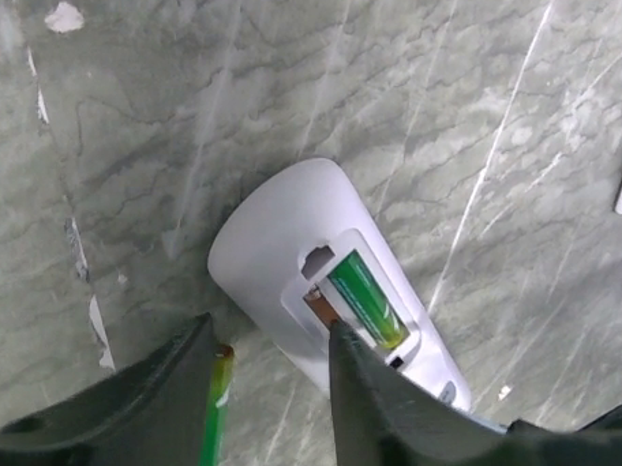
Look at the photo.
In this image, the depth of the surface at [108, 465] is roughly 0.061m.
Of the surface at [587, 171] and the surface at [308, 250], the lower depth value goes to the surface at [308, 250].
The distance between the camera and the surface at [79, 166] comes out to 0.119m.
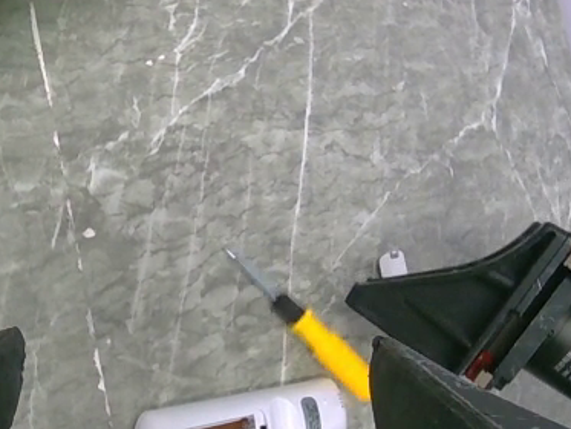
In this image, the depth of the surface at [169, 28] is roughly 0.400m.
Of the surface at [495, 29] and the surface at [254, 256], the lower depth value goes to the surface at [254, 256].
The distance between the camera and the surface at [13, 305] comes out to 0.293m.
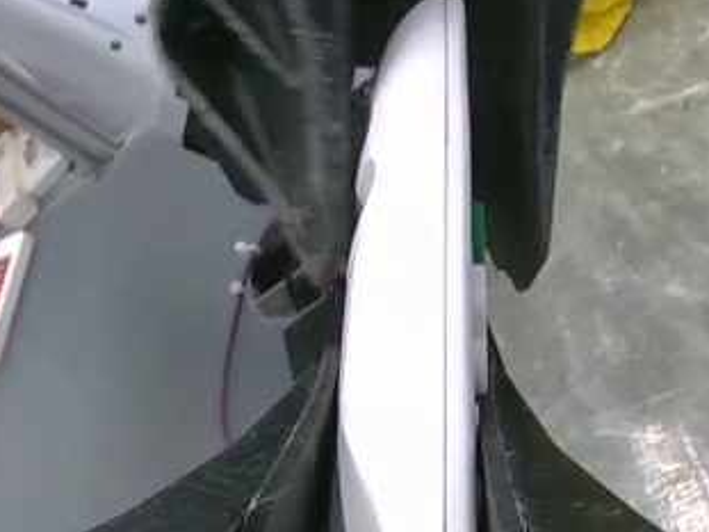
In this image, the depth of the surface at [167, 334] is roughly 0.648m.
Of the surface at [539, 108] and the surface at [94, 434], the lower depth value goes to the surface at [539, 108].
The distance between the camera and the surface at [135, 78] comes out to 0.456m.
